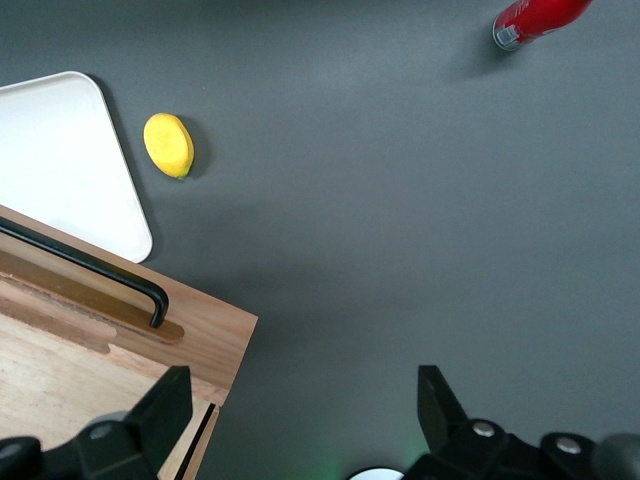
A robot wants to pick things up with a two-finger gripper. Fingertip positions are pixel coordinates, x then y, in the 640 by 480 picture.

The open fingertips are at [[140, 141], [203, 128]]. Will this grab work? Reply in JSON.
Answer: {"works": true}

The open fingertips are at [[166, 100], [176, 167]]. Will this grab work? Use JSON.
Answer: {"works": false, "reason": "finger_hits_object"}

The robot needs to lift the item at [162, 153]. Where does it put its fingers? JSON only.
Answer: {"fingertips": [[150, 164], [199, 125]]}

